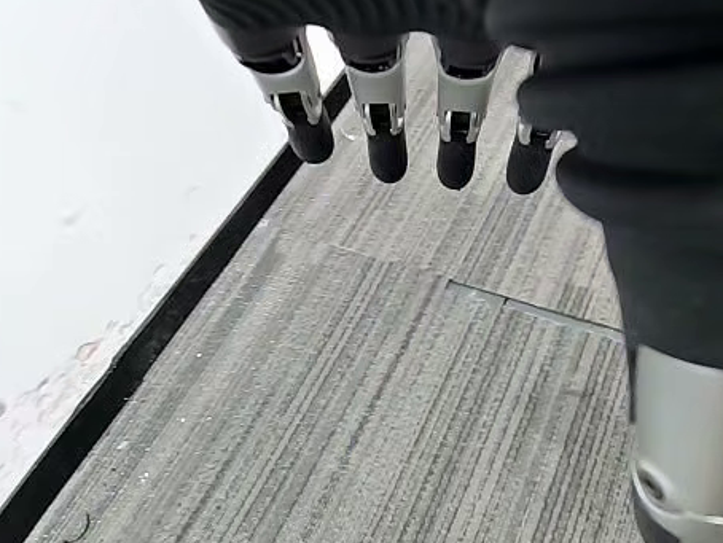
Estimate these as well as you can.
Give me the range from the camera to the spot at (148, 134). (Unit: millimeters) Roughly 672 millimetres.
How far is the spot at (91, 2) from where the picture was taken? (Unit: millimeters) That's 590 millimetres.
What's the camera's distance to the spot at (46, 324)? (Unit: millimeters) Somewhere near 625 millimetres.
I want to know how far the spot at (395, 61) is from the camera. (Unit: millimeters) 139 millimetres from the camera.
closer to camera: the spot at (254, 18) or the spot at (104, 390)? The spot at (254, 18) sits closer.
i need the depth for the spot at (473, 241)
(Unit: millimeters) Roughly 655 millimetres from the viewpoint.
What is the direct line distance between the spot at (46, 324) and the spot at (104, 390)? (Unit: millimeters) Estimated: 121 millimetres.
